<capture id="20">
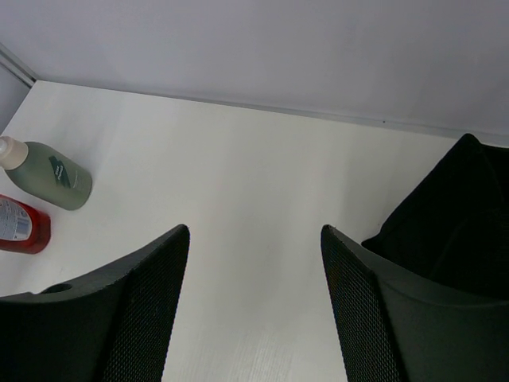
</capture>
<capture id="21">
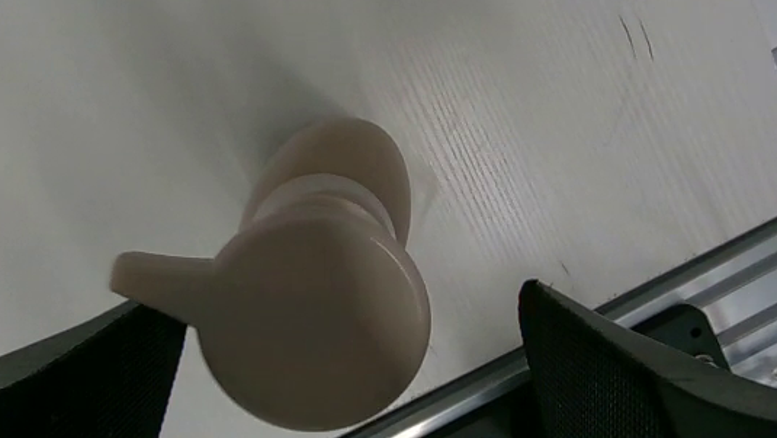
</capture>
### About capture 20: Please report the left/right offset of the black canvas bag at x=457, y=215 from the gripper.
My estimate is 13.4 centimeters right.

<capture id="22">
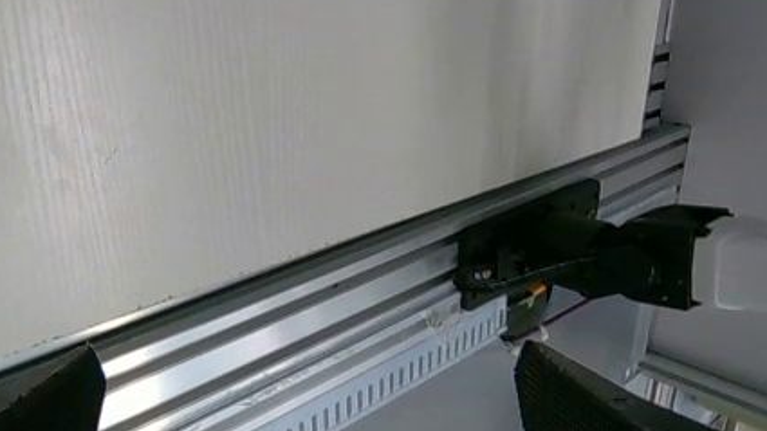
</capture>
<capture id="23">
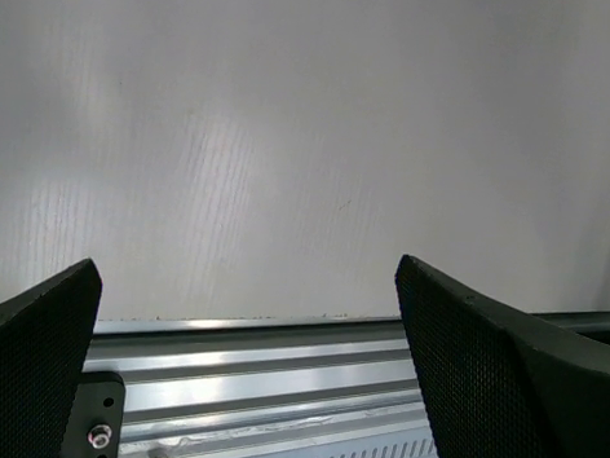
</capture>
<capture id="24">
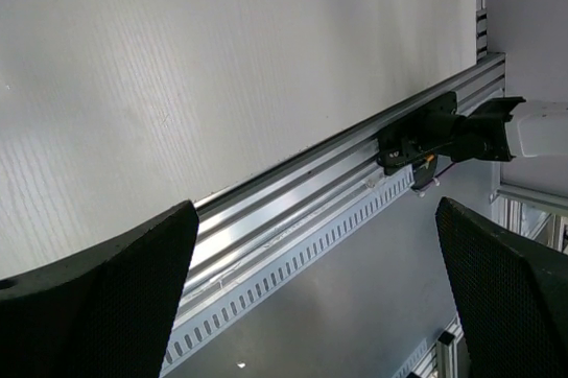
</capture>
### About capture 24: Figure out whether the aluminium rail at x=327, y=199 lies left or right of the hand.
Looks like right.

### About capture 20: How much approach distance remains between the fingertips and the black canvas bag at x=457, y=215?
About 3.7 centimeters.

